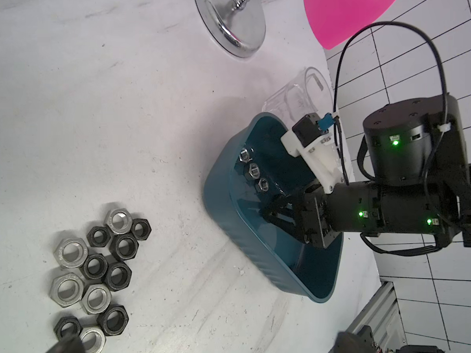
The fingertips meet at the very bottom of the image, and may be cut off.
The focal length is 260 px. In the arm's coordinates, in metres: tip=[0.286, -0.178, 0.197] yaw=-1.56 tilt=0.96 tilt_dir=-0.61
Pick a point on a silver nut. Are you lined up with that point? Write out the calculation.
Silver nut: pixel (66, 293)
Spot straight below the gripper: (71, 303)
Gap right in the picture ≈ -0.003 m
Gap up in the picture ≈ 0.007 m
Picture right, in the arm's axes = (cos(yaw), sin(yaw)) = (cos(-1.56), sin(-1.56)) = (0.011, -1.000)
Picture up, in the arm's axes = (-sin(yaw), cos(yaw)) = (1.000, 0.011)
Move = gap right · picture right + gap up · picture up = -0.003 · (0.011, -1.000) + 0.007 · (1.000, 0.011) = (0.007, 0.003) m
Target = tip + move = (0.286, -0.178) + (0.007, 0.003) = (0.293, -0.175) m
Distance to move = √(0.007² + 0.003²) = 0.008 m
Lined up (within 0.02 m)? 0.008 < 0.02, so yes
